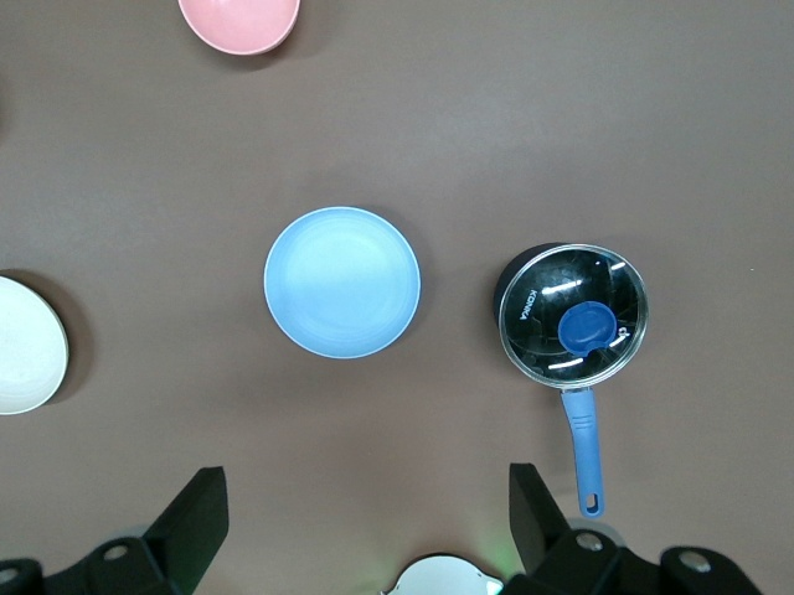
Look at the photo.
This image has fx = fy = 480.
- Work out how much the end effector should move sideways and vertically to point at the lidded pot located at (573, 317).
1. right by 19.5 cm and up by 0.1 cm 2. left by 19.5 cm and up by 0.1 cm
- 1
- What forward advance puts the fingertips level with the lidded pot located at (573, 317)?
1. 16.3 cm 2. 33.6 cm 3. 48.4 cm 4. 23.4 cm
- 2
